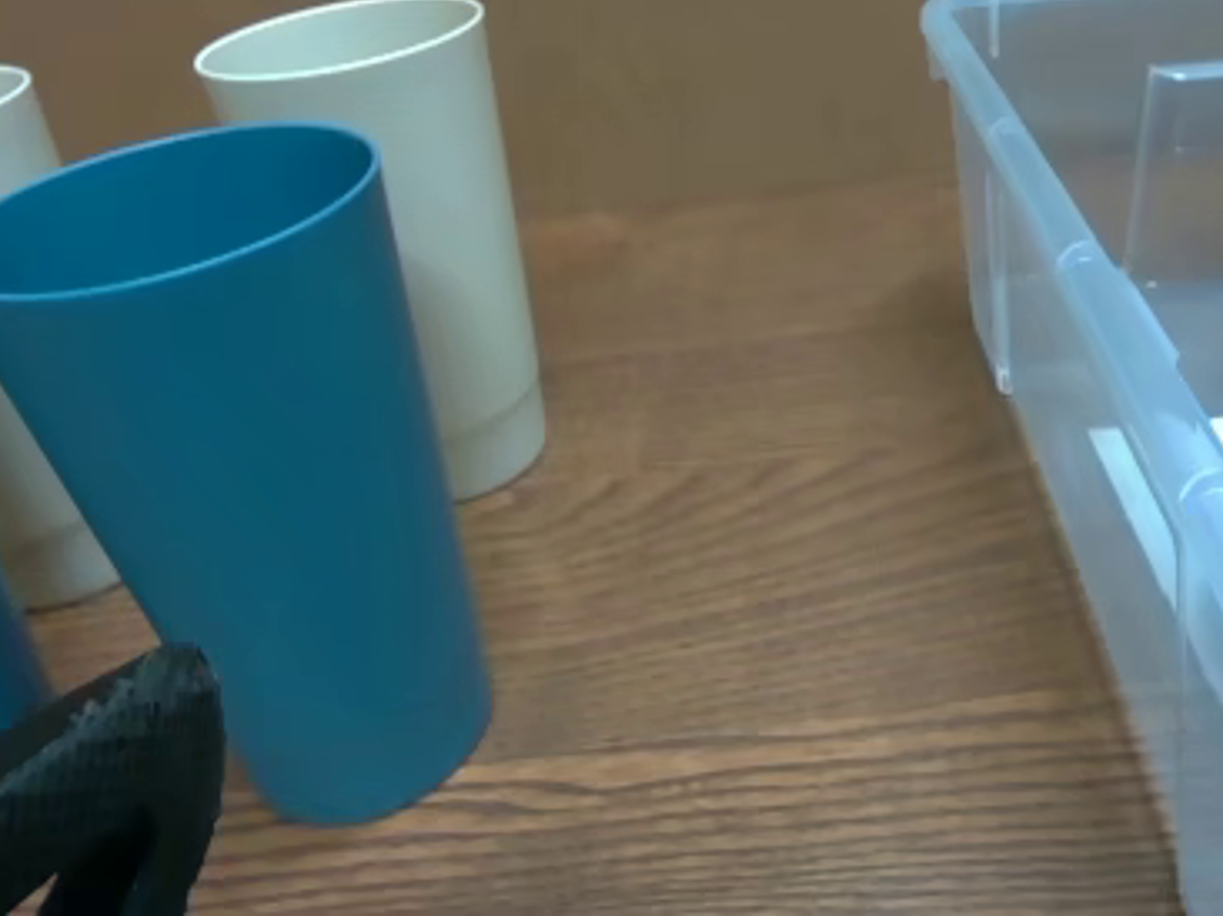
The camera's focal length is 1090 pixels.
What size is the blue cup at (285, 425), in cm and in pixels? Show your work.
Actual size ≈ 17.8 cm
Endpoints: (117, 155), (480, 736)
Size in pixels = √((480 - 117)² + (736 - 155)²) = 685 px
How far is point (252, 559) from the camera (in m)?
0.23
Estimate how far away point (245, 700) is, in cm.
25.9
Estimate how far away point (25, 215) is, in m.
0.25
